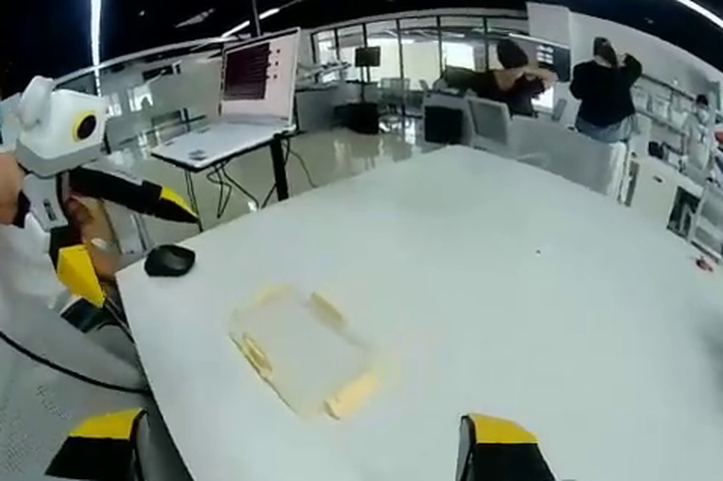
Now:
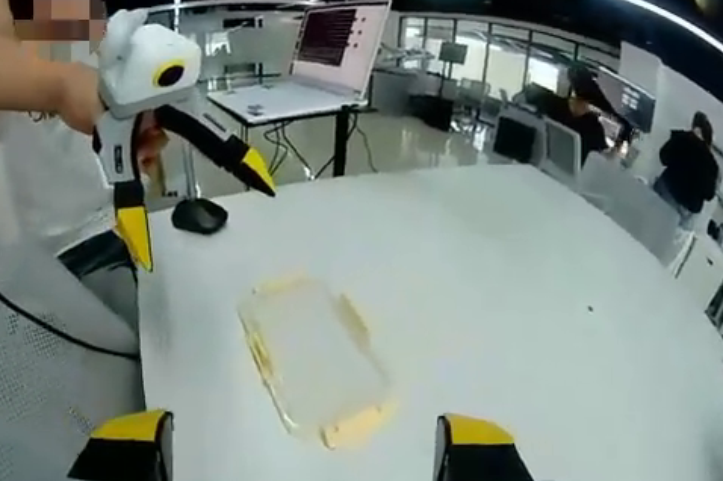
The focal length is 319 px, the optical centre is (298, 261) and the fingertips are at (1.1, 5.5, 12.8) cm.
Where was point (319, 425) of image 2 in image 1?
[323, 401]
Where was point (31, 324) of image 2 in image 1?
[49, 376]
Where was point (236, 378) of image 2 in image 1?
[240, 384]
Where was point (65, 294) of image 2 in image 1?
[72, 346]
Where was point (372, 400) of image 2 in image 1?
[361, 370]
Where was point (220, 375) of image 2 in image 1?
[225, 386]
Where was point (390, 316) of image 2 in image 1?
[360, 301]
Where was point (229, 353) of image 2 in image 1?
[228, 365]
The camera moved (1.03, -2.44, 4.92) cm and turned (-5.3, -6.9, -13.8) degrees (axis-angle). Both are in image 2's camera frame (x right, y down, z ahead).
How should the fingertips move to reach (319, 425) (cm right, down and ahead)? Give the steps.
Same point in image 1: (323, 401)
Lens distortion: too large to triangulate
Depth ≈ 24.3 cm
Right of the camera ≈ 1.8 cm
Down from the camera ≈ 13.8 cm
Offset = (right, down, depth) - fingertips = (1.8, 13.8, 24.3) - (1.1, 5.5, 12.8) = (0.7, 8.3, 11.5) cm
If I closed now, would that point be between the fingertips? no
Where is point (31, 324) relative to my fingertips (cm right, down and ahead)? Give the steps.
Same point in image 1: (49, 376)
Lens distortion: too large to triangulate
Depth ≈ 18.7 cm
Right of the camera ≈ -21.6 cm
Down from the camera ≈ 5.1 cm
Offset = (right, down, depth) - fingertips = (-21.6, 5.1, 18.7) - (1.1, 5.5, 12.8) = (-22.7, -0.4, 5.9) cm
If I closed now, would that point be between the fingertips? no
